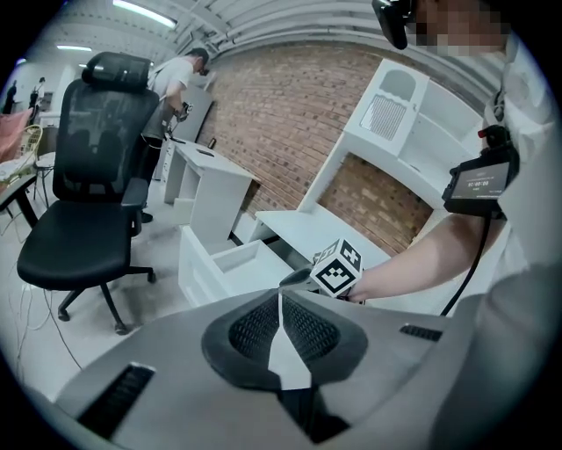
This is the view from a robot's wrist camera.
Depth of the spot at pixel x=164, y=197 from the viewer? Tell me briefly. Answer: Approximately 49.7 inches.
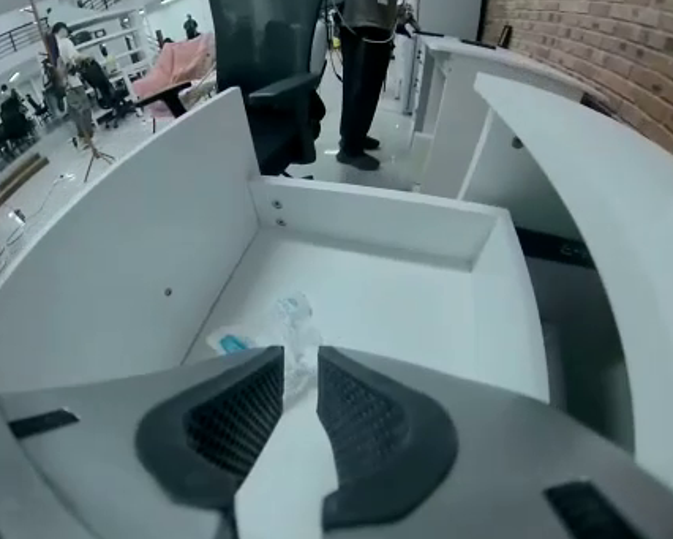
Depth of the drawer at pixel x=139, y=228 from the viewer? Tell me briefly. Answer: Approximately 5.2 inches.
